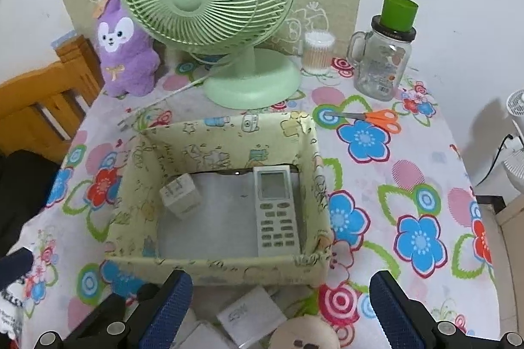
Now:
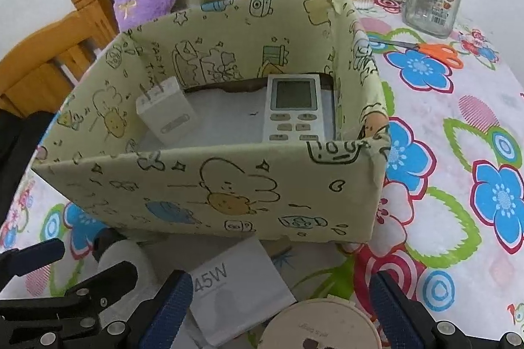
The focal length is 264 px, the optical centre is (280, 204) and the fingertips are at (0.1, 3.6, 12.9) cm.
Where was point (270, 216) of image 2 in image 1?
[271, 279]
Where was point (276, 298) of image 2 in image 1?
[275, 319]
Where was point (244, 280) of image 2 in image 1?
[256, 312]
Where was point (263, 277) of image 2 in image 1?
[267, 309]
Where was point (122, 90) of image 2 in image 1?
[148, 183]
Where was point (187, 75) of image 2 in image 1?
[192, 166]
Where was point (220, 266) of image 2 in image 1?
[243, 306]
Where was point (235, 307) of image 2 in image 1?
[253, 327]
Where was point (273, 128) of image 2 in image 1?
[263, 215]
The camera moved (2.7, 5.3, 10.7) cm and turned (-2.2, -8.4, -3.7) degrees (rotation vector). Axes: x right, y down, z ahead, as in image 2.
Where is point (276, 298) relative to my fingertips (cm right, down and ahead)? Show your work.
In image 1: (275, 319)
Lens distortion: too large to triangulate
Depth by eye ≈ 13.4 cm
Right of the camera ≈ -0.2 cm
Down from the camera ≈ 5.0 cm
From the fingertips = (right, down, depth) - fingertips = (-0.2, 5.0, 13.4) - (0.1, 3.6, 12.9) = (-0.3, 1.4, 0.5) cm
Is that point where the fingertips would close? maybe
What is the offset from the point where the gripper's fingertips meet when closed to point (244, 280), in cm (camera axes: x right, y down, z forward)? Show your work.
In image 1: (256, 312)
Lens distortion: small
With the camera's turn undone = (256, 312) rotated by (2.2, 8.4, 3.7) degrees = (288, 299)
Parallax in x = 288 - 244 = 44 px
Pixels from centre = 288 - 280 = 8 px
Depth = (focal length × move right - pixels from centre × move ahead) / parallax = (264 × 2.7 - 8 × 10.7) / 44 = (712.8 - 85.6) / 44 = 627.2 / 44 = 14.3 cm
Right of the camera ≈ -2.0 cm
Down from the camera ≈ 4.3 cm
From the fingertips = (right, down, depth) - fingertips = (-2.0, 4.3, 14.3) - (0.1, 3.6, 12.9) = (-2.1, 0.7, 1.4) cm
Is that point where the fingertips would close? maybe
